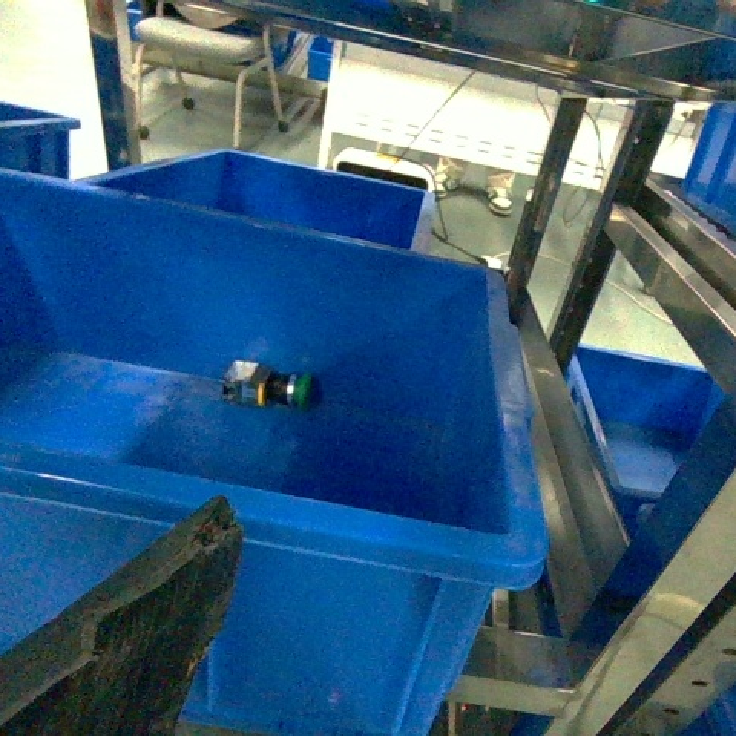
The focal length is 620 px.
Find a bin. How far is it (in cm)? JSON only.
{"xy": [250, 184], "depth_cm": 99.6}
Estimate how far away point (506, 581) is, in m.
0.251
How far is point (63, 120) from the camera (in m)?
0.926
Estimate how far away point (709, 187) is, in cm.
94.0
